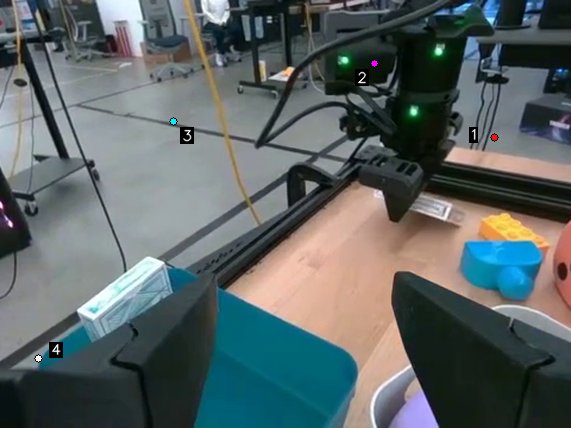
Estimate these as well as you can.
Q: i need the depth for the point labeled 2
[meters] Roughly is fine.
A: 0.4 m
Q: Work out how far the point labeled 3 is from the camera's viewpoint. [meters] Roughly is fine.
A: 3.7 m
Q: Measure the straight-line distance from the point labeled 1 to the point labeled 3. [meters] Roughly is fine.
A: 2.8 m
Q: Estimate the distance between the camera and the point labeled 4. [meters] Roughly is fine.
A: 1.4 m
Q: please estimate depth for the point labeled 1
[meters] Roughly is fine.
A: 2.8 m
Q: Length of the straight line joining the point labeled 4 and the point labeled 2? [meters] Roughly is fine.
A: 1.6 m
